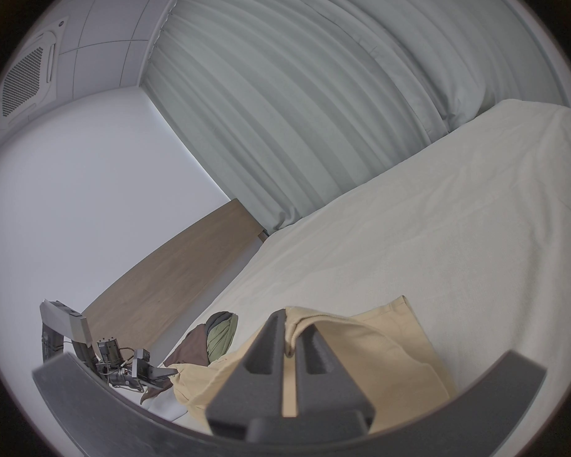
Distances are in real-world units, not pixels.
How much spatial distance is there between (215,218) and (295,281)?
0.957m

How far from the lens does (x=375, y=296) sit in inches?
9.50

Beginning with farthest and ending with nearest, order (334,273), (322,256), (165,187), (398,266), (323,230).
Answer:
1. (165,187)
2. (323,230)
3. (322,256)
4. (334,273)
5. (398,266)

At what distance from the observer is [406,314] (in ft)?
0.558

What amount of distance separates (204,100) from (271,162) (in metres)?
0.762

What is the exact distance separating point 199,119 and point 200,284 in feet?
4.271

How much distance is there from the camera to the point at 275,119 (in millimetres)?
900

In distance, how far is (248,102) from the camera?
881 mm

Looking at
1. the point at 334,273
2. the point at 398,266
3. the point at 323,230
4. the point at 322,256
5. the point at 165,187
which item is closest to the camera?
the point at 398,266

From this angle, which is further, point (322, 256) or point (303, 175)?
point (303, 175)

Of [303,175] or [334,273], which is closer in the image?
[334,273]

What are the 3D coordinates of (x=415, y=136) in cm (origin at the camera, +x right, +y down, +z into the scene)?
(69.5, -49.3, 63.7)

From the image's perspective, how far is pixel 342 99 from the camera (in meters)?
0.686

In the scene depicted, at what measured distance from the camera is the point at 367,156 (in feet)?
2.641

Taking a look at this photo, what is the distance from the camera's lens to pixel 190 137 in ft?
3.909

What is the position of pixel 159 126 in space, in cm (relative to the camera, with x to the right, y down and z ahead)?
(-126.4, -101.9, 118.5)

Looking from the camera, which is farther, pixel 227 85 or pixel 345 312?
pixel 227 85

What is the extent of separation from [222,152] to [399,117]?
4.085 ft

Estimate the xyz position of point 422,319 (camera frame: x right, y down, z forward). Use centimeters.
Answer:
(17.7, 11.8, 15.0)

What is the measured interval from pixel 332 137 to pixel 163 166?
1.344 metres

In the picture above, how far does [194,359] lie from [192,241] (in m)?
0.809

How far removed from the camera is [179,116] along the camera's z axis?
1129 mm

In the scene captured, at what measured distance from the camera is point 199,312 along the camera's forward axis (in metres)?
0.848
